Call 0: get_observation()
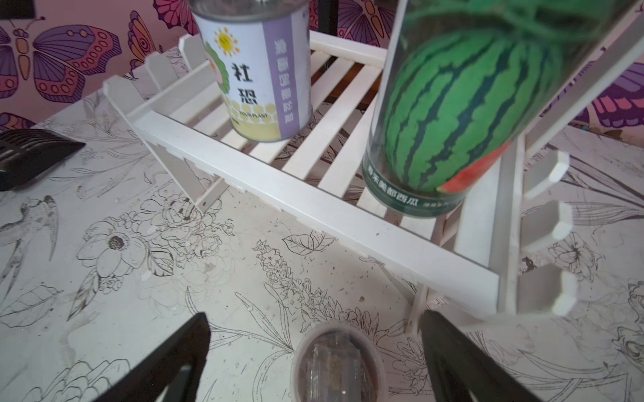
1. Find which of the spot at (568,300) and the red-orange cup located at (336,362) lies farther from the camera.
The red-orange cup located at (336,362).
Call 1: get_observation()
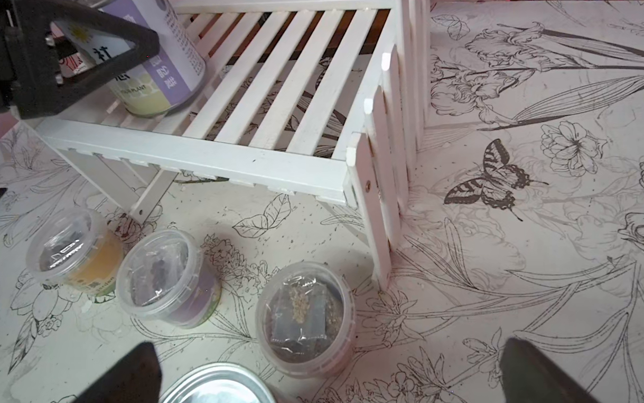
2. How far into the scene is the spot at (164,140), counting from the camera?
26.3 centimetres.
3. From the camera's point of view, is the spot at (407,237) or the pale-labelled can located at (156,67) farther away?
The spot at (407,237).
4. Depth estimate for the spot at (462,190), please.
34.2 centimetres.
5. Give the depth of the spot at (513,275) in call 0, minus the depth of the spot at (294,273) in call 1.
-15.3 centimetres.
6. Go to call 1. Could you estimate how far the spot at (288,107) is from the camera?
26.4 centimetres.
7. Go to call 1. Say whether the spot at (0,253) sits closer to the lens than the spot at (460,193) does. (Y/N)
N.
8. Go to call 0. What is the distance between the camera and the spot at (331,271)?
26.4 centimetres.
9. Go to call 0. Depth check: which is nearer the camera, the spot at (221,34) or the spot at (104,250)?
The spot at (221,34).
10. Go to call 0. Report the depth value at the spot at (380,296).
24.8 centimetres.
